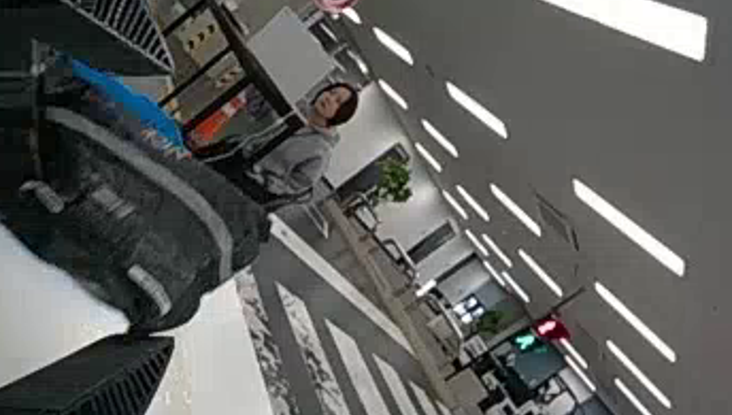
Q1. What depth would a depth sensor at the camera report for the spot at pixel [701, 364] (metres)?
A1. 5.08

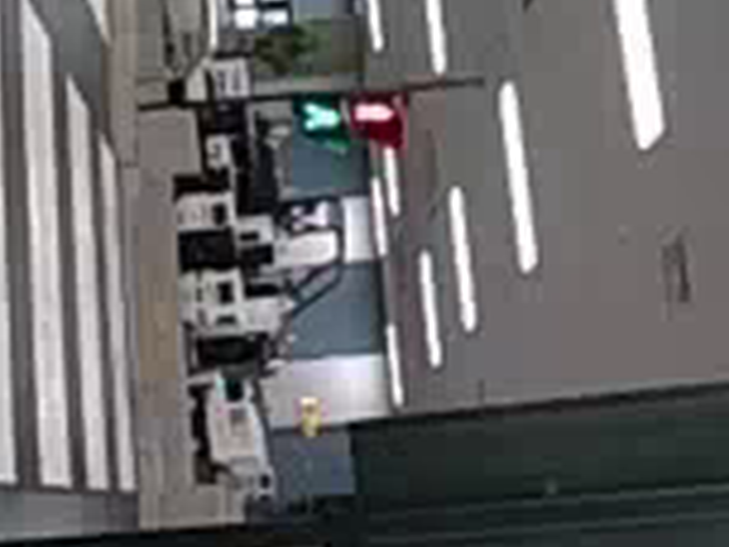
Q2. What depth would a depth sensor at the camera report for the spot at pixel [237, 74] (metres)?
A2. 8.24

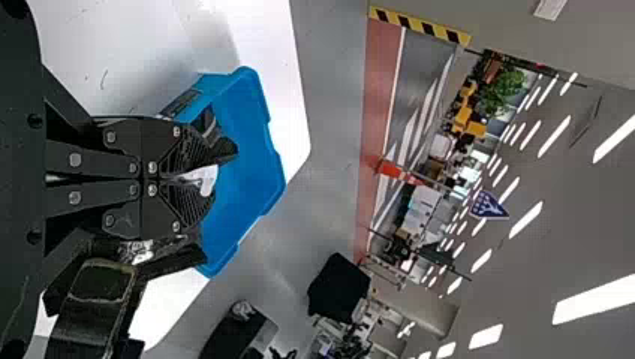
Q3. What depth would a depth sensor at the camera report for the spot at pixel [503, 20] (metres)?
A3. 2.04

